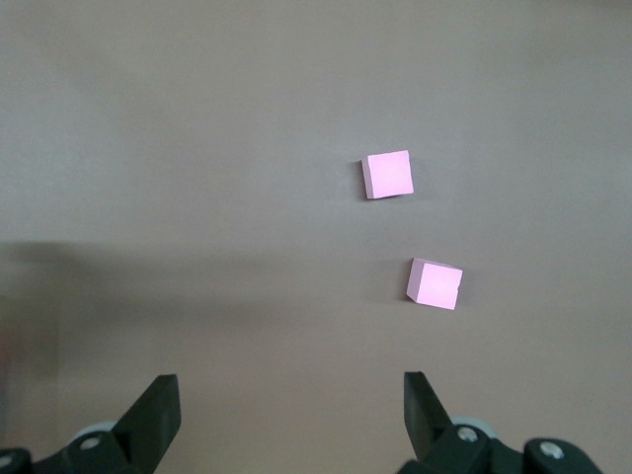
Input: Can you measure point (301, 361) to point (225, 285)? In metres, please.
Output: around 0.178 m
Input: Can you measure point (90, 281) to point (492, 430)? In metres, please.
Output: around 0.718 m
Input: Can you measure point (340, 114) to point (546, 418)? In metres, please.
Output: around 0.627 m
Input: From this vantage point, how far off is point (492, 430)? In metres, please.
Output: around 0.655 m
Input: From the camera, how far is point (225, 285)? In metres, please.
Output: around 0.618 m
Input: Estimate the distance from the camera to point (546, 418). In metres, please.
Output: around 0.657 m
Input: distance camera point (340, 114)
In metres, please.
Output: around 0.602 m
